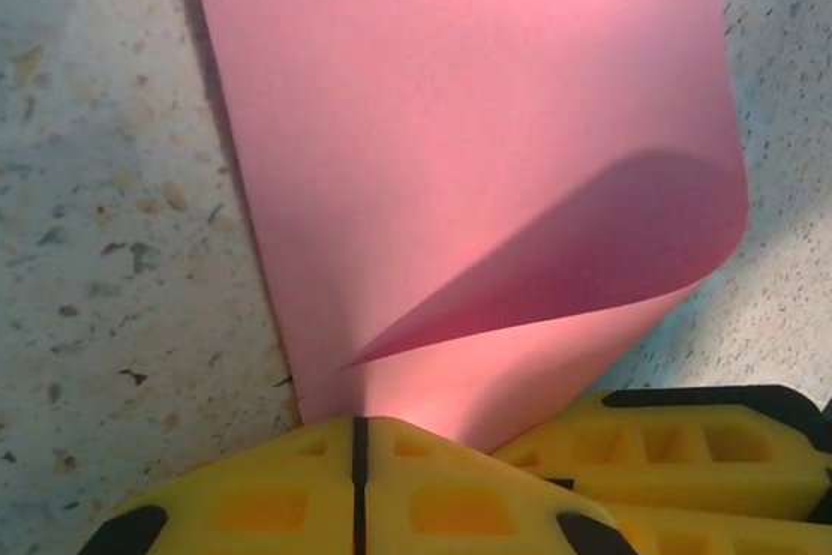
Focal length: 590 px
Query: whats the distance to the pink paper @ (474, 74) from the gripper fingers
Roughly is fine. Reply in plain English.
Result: The distance separating the pink paper @ (474, 74) from the fingertips is 6 cm.
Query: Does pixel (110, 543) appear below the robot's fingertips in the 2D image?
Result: Yes.
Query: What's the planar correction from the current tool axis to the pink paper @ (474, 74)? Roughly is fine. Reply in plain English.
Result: In the gripper frame, pointing the fingers straight at the pink paper @ (474, 74) calls for a shift of 2 cm right and 6 cm up.
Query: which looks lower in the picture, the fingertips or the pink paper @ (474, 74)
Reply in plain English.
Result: In the picture, the fingertips appear lower than the pink paper @ (474, 74).
